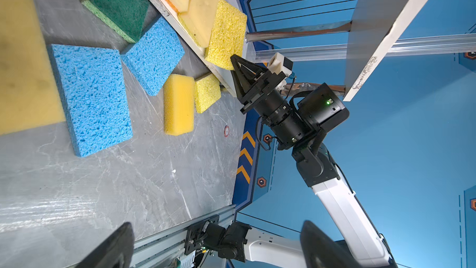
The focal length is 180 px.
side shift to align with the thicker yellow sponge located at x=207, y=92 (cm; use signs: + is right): -2
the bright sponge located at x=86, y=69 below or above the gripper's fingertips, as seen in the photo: above
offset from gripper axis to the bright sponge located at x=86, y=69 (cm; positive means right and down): [-15, -6]
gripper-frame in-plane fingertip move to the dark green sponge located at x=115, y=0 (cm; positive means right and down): [-13, -13]
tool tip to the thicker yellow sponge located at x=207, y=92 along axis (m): 0.40
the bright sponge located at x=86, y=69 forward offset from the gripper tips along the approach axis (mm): 160
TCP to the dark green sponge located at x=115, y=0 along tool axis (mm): 212
